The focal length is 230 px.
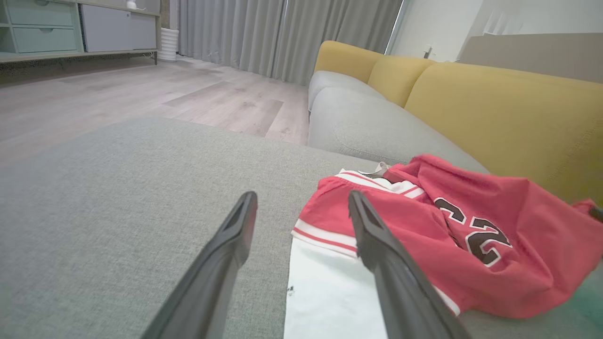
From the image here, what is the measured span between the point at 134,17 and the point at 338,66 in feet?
6.72

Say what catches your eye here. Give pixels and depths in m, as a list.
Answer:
- padded yellow backrest (495, 108): 0.826 m

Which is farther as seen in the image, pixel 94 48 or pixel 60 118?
pixel 94 48

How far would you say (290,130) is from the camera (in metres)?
1.65

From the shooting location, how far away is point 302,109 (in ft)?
7.32

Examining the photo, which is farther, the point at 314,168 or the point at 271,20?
the point at 271,20

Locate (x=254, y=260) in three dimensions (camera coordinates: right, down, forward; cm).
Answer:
(-4.1, 6.9, 19.7)

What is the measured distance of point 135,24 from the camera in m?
2.01

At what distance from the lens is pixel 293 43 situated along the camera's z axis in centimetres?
332.9

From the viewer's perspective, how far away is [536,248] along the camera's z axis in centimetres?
21.7

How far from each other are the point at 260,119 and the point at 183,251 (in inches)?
63.10

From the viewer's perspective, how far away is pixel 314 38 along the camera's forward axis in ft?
10.81

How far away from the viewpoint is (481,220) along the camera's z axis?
0.25 metres

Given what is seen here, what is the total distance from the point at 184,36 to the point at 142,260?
412.4 centimetres

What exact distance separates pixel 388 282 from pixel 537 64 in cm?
157.4

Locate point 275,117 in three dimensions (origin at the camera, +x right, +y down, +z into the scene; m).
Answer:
(-0.211, -0.494, 1.819)

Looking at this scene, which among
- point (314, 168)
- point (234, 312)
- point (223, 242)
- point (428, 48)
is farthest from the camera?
point (428, 48)

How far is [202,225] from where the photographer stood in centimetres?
21.5
